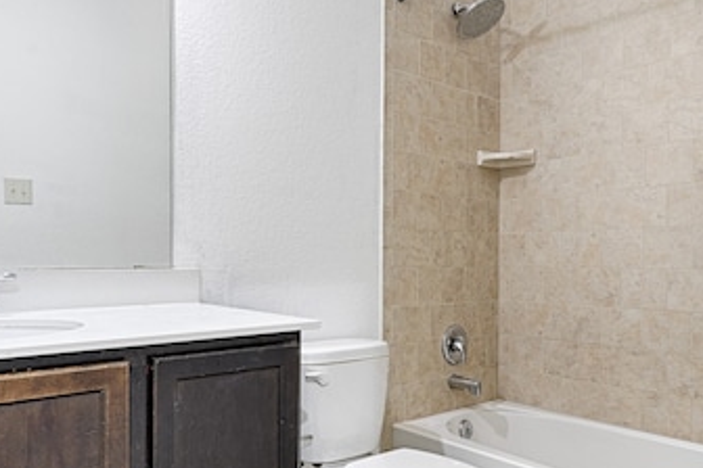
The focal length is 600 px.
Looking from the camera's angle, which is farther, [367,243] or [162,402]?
[367,243]

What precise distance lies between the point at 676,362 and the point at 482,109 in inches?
47.9

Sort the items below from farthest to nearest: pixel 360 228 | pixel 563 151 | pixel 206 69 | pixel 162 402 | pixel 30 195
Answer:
pixel 563 151
pixel 360 228
pixel 206 69
pixel 30 195
pixel 162 402

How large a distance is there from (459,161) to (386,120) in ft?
1.44

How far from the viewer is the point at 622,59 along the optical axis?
242 centimetres

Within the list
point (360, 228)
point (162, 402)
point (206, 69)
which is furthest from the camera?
point (360, 228)

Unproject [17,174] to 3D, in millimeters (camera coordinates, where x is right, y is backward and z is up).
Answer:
(-838, -1409, 150)

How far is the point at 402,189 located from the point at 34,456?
1.65 metres

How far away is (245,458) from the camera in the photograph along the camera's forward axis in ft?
3.96

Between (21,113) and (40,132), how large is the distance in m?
0.06

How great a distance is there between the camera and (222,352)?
1.18 meters

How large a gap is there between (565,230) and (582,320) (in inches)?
14.3

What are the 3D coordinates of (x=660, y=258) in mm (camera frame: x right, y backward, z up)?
(1082, -2300, -96)

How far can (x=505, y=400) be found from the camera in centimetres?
268

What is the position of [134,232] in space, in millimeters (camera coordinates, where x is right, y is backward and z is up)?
(-601, -1584, 2)

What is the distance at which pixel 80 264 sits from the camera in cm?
148

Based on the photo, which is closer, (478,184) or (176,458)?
(176,458)

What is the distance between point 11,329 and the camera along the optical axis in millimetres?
1246

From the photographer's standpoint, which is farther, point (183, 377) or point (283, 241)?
point (283, 241)

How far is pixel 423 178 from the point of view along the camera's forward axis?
7.84 feet

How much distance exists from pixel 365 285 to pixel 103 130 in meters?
1.05

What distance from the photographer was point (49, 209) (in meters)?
1.45

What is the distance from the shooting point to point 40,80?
57.7 inches
